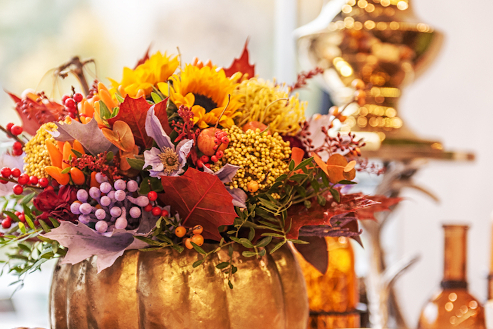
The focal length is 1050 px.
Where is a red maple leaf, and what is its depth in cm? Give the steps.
Location: (325, 212)
Opposite edges: (286, 224), (377, 202)
Span in pixels = sqrt((377 - 286)^2 + (224 - 202)^2) = 94 px
Physical span ≈ 7.7 cm
Distance from the camera = focal length * physical span / span in pixels = 1050 * 7.7 / 94 = 86.0 cm
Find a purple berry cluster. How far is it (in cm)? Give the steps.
Location: (110, 204)
Opposite edges: (70, 208), (155, 199)
Span in pixels = sqrt((155 - 70)^2 + (208 - 199)^2) = 85 px
Physical span ≈ 6.5 cm
Distance from the camera = focal length * physical span / span in pixels = 1050 * 6.5 / 85 = 80.3 cm
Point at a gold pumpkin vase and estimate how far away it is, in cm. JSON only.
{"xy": [181, 328], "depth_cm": 81.6}
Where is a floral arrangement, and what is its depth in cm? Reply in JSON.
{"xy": [167, 166], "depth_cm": 80.2}
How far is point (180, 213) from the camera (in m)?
0.828
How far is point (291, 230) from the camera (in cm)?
83.5
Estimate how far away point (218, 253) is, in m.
0.831
